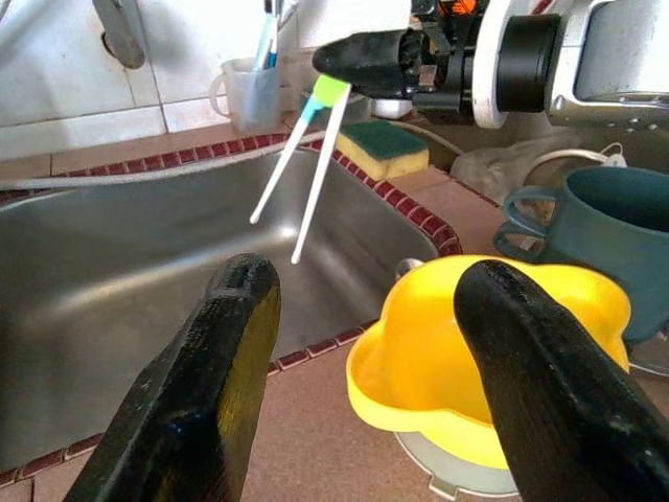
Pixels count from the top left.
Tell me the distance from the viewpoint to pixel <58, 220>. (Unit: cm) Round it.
44

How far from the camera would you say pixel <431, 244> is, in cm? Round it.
38

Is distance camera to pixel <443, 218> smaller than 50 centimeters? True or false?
true

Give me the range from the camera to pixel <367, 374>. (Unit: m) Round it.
0.20

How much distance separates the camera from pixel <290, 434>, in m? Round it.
0.22

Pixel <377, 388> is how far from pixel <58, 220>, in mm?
413

